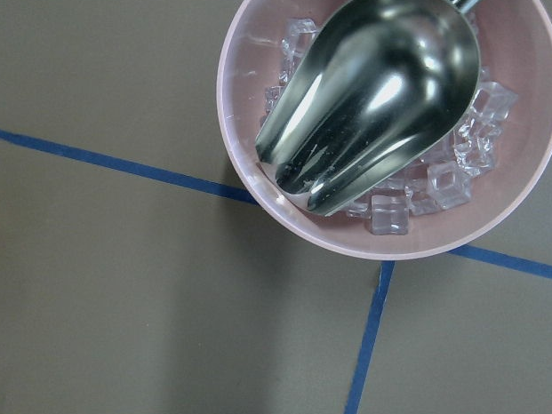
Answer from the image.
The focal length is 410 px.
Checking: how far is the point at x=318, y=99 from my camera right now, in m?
Estimated at 0.261 metres.
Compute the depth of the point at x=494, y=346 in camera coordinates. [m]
Somewhere near 0.326 metres.
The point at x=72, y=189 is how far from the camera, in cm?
I'd estimate 35.5 centimetres.
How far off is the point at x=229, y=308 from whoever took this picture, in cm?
I'd say 34.3 centimetres.
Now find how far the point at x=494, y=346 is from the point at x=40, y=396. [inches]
Straight line: 15.0 inches.
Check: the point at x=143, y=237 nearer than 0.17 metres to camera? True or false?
false
